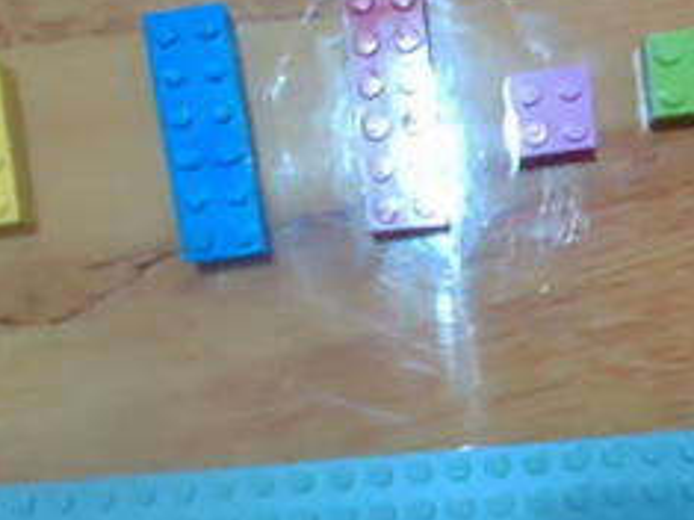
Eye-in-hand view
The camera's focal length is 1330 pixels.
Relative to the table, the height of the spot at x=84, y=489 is 0.000 m.
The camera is 0.274 m above the table.
